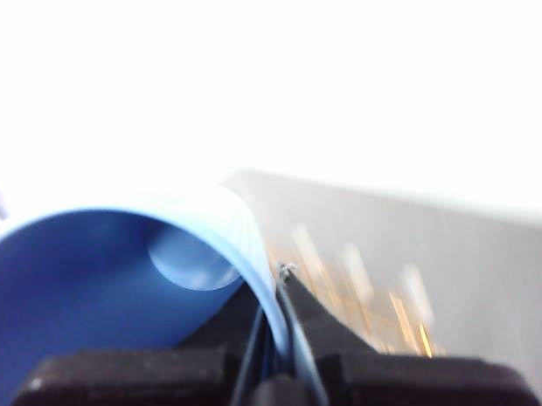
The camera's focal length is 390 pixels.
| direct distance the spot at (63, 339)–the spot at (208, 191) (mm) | 106 |
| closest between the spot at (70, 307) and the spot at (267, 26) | spot at (70, 307) |
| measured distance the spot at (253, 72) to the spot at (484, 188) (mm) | 452 |
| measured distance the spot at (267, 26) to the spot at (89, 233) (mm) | 633 |
